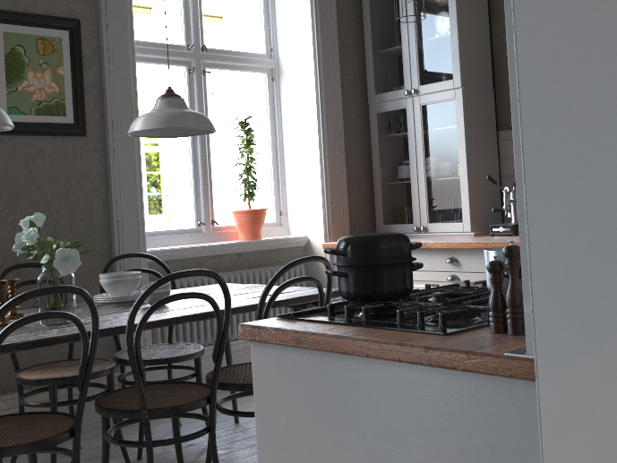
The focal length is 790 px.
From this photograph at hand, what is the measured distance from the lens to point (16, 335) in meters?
2.71

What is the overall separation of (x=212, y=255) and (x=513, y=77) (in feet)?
12.6

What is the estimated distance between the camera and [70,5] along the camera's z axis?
4088mm

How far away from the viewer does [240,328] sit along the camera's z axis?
177 centimetres

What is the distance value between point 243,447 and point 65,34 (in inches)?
89.0

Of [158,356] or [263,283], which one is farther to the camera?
[263,283]

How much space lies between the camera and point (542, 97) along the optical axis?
1.13 m

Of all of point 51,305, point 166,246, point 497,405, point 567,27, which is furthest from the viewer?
point 166,246

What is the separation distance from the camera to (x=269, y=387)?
1.72m

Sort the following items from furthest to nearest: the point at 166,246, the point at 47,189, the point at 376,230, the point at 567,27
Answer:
the point at 376,230 > the point at 166,246 > the point at 47,189 > the point at 567,27

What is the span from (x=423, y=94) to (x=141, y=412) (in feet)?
10.3

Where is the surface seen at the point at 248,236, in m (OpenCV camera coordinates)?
(-0.39, 0.03, 5.14)

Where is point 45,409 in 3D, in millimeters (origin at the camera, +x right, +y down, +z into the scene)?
(-1303, 880, 3961)

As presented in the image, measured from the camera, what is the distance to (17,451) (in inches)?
93.9

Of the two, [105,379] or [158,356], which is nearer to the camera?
[158,356]

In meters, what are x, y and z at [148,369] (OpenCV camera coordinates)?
(-0.81, 0.70, 4.06)

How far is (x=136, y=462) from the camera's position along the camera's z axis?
361 centimetres

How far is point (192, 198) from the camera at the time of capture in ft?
16.7

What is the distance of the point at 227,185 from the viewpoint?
9636 mm

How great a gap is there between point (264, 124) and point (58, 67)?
607 centimetres

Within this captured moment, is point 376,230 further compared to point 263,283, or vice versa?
point 376,230

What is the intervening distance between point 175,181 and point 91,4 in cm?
502

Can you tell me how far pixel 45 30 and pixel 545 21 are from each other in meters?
3.40
